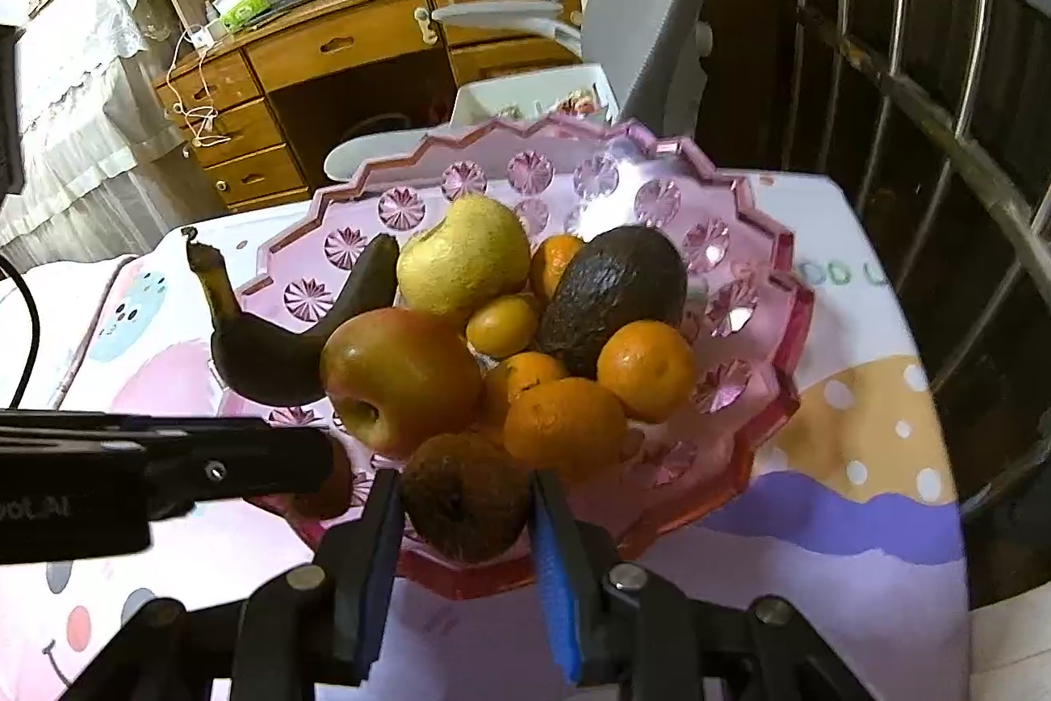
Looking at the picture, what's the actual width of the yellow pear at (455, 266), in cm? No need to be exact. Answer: ~5 centimetres.
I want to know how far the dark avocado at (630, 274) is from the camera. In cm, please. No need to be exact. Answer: ~20 centimetres.
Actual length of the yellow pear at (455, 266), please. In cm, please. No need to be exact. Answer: ~7 centimetres.
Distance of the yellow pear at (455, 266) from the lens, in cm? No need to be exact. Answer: ~24 centimetres.
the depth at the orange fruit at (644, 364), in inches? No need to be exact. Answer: ~7 inches.
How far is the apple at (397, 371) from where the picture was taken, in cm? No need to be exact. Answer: ~18 centimetres.
